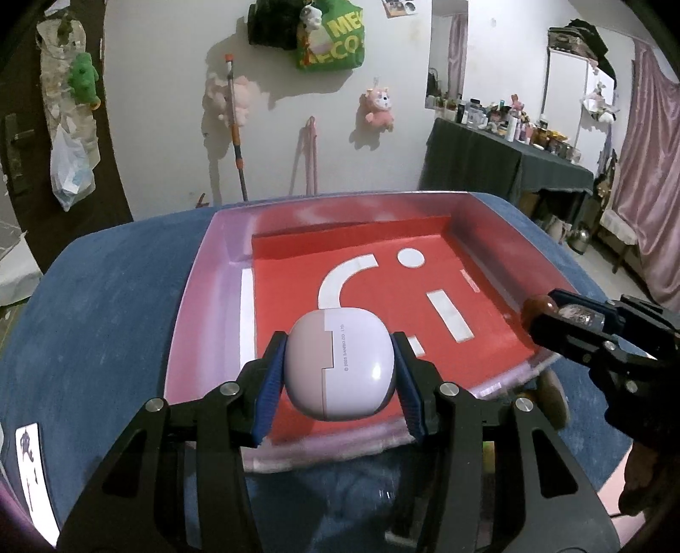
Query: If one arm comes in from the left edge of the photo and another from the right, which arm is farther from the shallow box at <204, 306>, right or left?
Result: right
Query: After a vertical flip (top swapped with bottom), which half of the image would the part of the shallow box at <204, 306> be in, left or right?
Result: left
